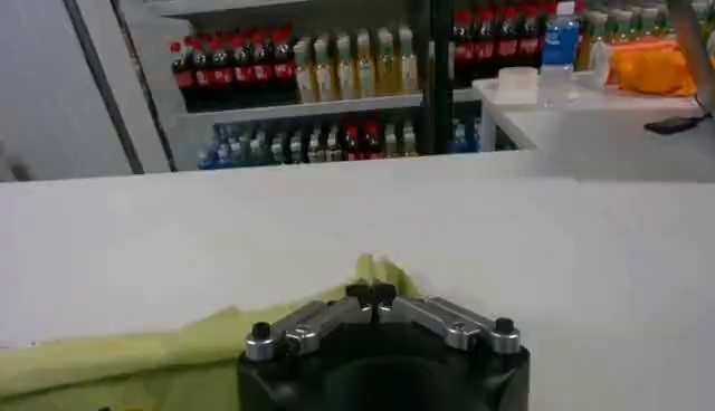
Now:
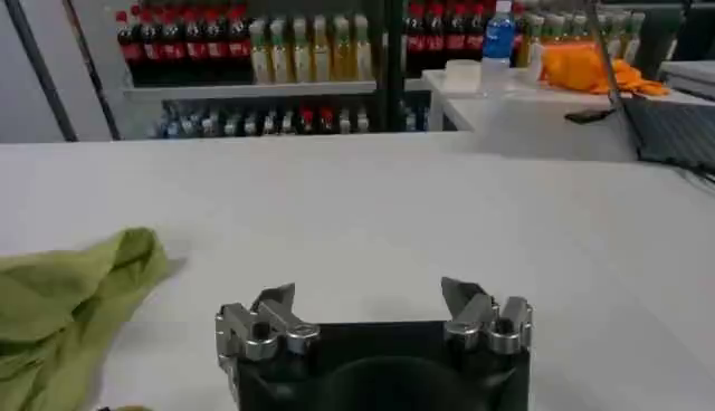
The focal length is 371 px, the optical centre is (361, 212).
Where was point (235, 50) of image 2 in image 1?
[280, 72]
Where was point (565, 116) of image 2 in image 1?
[645, 126]
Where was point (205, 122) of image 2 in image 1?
[252, 142]
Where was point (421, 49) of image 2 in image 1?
[470, 58]
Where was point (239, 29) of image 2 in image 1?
[284, 50]
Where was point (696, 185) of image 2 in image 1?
out of view
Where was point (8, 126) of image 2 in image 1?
[82, 153]
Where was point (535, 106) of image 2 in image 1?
[606, 116]
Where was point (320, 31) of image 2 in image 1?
[363, 47]
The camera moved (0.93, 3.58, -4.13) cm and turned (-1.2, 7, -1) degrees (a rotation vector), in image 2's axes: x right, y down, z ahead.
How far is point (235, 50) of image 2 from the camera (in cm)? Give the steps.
In image 1: (280, 72)
Lens distortion: small
With the camera's turn undone = (280, 72) rotated by (1.2, -7, 1) degrees = (233, 56)
Disparity in y = 56 - 50 = 6 px, too small to triangulate
Depth ≈ 125.4 cm
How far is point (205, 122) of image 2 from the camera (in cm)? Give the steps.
In image 1: (252, 142)
Lens distortion: small
With the camera's turn undone = (252, 142) rotated by (1.2, -7, 1) degrees = (201, 128)
Disparity in y = 128 - 122 = 6 px, too small to triangulate
Depth ≈ 136.9 cm
